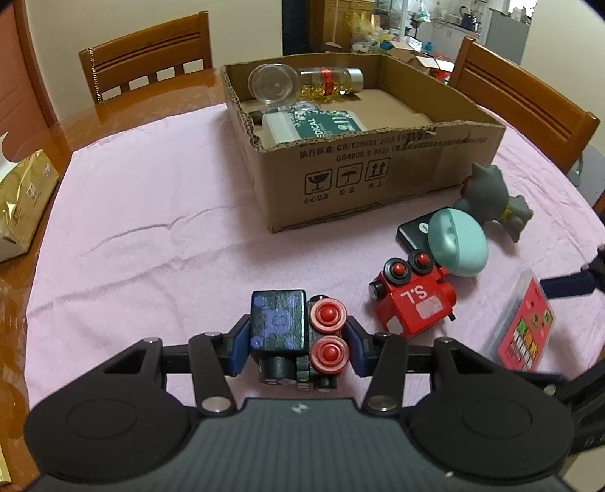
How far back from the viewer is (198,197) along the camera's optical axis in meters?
0.242

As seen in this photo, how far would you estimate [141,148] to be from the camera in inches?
11.70

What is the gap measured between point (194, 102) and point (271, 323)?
39.6cm

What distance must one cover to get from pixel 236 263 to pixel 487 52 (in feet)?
2.362

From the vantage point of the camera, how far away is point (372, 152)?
0.184 meters

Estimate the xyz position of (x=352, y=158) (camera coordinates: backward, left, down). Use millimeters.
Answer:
(-182, -37, -65)

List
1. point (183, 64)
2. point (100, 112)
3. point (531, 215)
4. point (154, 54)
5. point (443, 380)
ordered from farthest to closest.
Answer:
1. point (183, 64)
2. point (154, 54)
3. point (100, 112)
4. point (531, 215)
5. point (443, 380)

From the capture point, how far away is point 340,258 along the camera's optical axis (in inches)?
8.08

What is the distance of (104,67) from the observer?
0.511 m

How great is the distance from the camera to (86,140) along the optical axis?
1.091 ft

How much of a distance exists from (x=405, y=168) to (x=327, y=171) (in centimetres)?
7.1

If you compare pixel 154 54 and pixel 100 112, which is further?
pixel 154 54

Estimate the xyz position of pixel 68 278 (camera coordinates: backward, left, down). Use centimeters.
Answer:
(-18.6, 20.3, 2.1)

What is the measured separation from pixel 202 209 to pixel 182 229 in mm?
26

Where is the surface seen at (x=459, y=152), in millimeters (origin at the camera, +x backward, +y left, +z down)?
(-213, -145, -91)

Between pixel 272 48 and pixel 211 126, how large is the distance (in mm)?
1950

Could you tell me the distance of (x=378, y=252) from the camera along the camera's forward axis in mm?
209

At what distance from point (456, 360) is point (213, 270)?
0.165 metres

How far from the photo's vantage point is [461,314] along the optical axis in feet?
0.582

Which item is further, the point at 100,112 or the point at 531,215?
the point at 100,112

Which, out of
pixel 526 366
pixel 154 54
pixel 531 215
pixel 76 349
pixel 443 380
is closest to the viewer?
pixel 443 380

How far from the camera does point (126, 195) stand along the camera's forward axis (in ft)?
0.806

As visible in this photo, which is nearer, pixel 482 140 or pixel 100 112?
pixel 482 140
